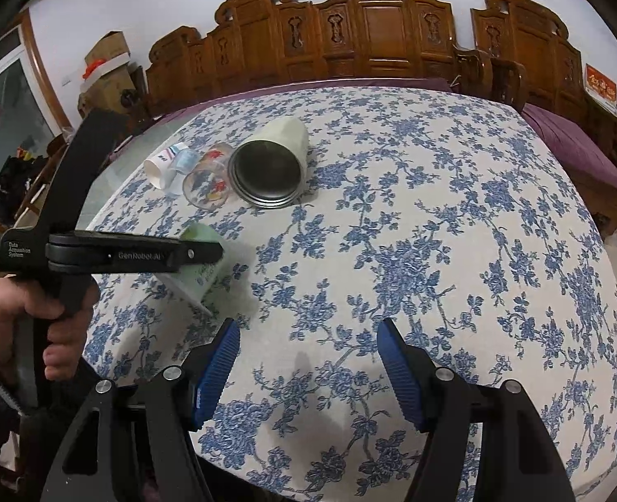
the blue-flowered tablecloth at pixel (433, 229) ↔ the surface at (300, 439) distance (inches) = 9.0
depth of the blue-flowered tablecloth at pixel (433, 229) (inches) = 9.4
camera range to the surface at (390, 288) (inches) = 8.3
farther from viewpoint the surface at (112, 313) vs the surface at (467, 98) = surface at (467, 98)
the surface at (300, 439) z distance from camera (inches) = 5.7
